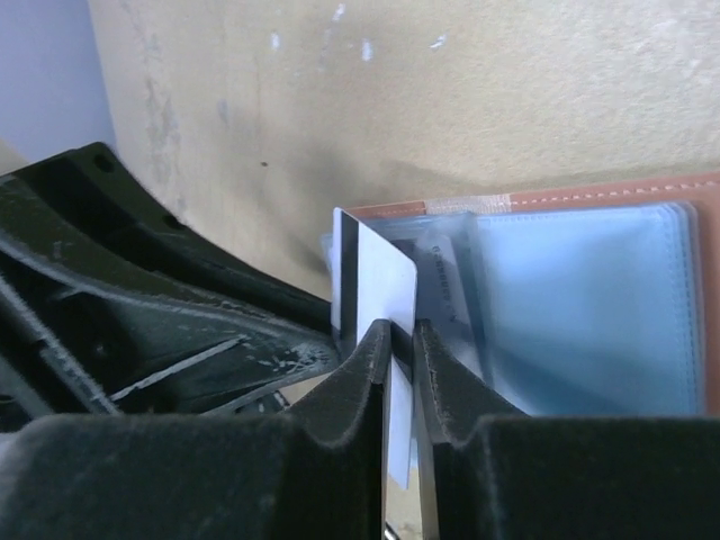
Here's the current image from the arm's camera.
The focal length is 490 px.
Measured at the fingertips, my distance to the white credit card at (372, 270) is 2.0 centimetres.
